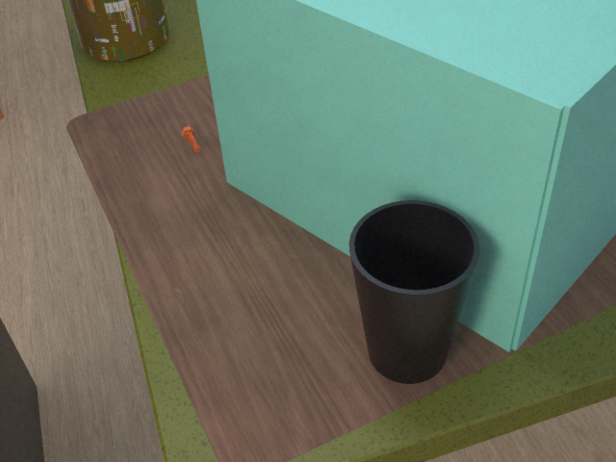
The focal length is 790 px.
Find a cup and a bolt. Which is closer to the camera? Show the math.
Cup: pixel (412, 262), depth: about 49.4 cm
Bolt: pixel (190, 136), depth: about 67.0 cm
Comparison: 49.4 < 67.0
Answer: cup
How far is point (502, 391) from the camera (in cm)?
48.8
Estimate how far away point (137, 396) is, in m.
1.593
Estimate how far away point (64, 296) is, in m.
1.788
